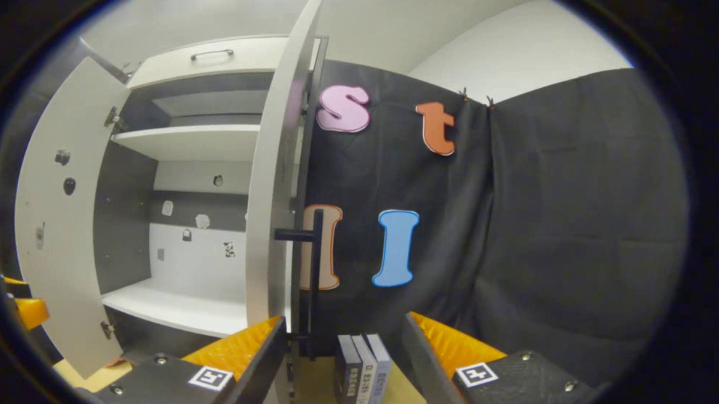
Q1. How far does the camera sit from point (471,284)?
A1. 83.6 cm

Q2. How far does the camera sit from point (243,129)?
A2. 39.7 cm

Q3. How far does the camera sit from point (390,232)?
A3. 79.8 cm

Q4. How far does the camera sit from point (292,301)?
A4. 35.9 cm

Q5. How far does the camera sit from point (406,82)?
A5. 88.8 cm

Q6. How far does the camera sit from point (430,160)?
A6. 86.9 cm

